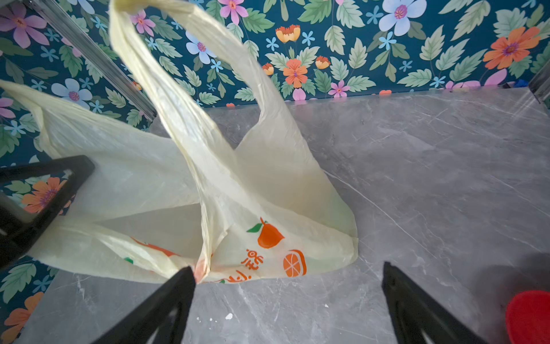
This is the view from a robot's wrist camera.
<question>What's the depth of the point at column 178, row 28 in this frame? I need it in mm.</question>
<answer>505 millimetres</answer>
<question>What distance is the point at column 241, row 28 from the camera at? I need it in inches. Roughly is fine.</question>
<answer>19 inches</answer>
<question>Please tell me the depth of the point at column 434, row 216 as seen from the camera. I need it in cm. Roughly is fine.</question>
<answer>36 centimetres</answer>
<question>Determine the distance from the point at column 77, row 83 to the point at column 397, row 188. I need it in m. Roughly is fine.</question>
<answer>0.91 metres</answer>
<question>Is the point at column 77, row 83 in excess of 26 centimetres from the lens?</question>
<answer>yes</answer>
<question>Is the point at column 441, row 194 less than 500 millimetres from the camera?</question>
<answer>yes</answer>
